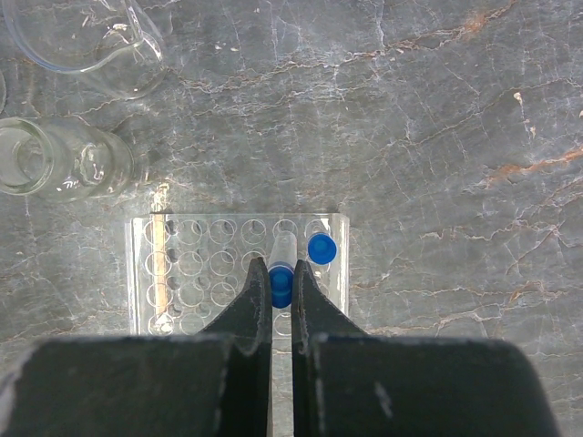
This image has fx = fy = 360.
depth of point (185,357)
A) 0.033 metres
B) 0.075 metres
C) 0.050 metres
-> A)
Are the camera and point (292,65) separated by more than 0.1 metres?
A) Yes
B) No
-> A)
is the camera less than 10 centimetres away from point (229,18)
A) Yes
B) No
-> B)
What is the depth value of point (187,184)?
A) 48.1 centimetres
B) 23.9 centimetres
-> B)
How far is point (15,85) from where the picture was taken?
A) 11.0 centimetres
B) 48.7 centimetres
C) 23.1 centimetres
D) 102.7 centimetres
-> C)
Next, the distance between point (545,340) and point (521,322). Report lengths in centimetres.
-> 2.3 centimetres
